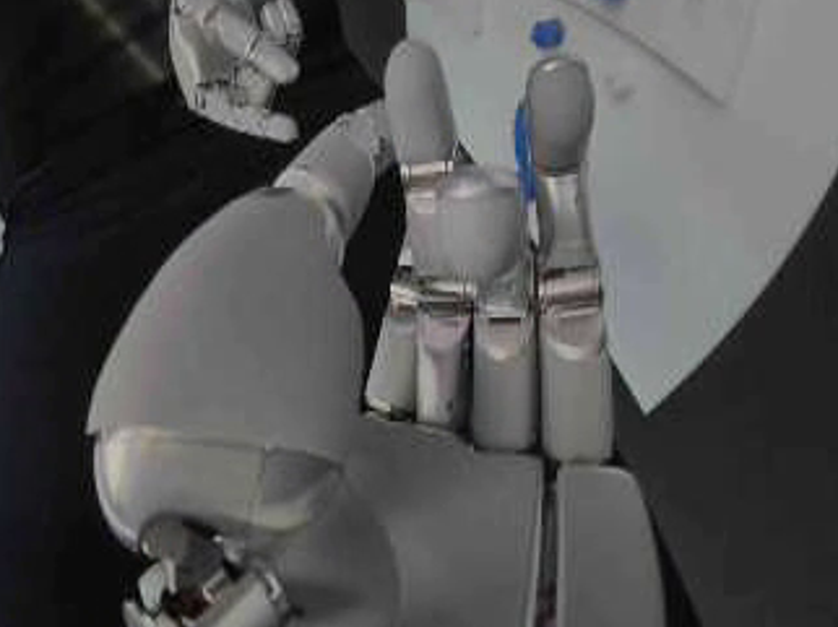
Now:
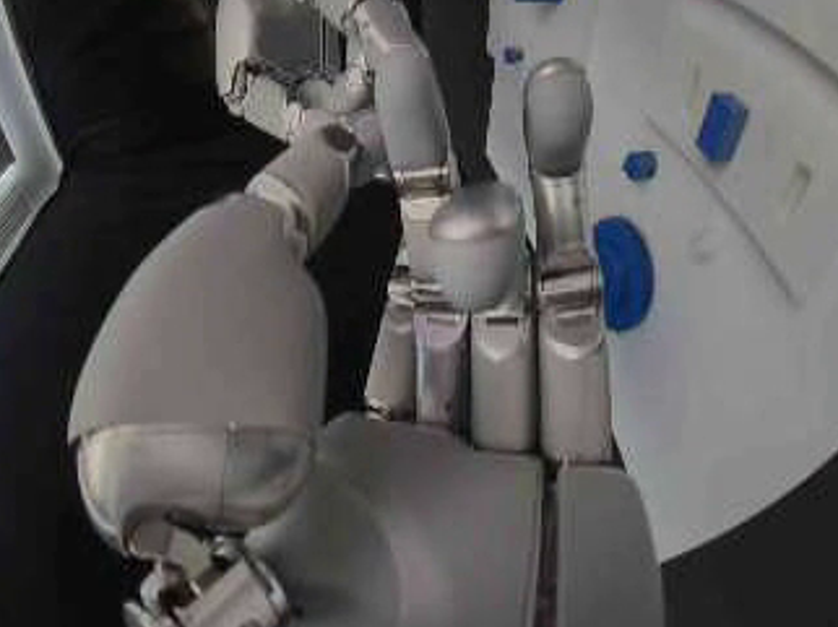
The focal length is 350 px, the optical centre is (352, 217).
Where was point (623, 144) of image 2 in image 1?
[527, 18]
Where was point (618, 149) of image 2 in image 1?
[523, 26]
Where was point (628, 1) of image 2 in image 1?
out of view
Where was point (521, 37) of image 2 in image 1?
out of view
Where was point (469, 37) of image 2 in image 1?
out of view
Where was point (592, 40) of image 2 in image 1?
out of view
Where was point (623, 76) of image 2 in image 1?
out of view
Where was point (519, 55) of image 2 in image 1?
out of view
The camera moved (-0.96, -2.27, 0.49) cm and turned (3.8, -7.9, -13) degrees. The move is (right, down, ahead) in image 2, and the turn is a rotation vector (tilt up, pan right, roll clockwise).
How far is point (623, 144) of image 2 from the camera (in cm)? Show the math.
Match in image 1: (527, 18)
Lens distortion: too large to triangulate
Depth by eye ~ 18.4 cm
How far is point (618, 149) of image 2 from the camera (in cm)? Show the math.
Match in image 1: (523, 26)
Lens distortion: too large to triangulate
Depth by eye ~ 19.0 cm
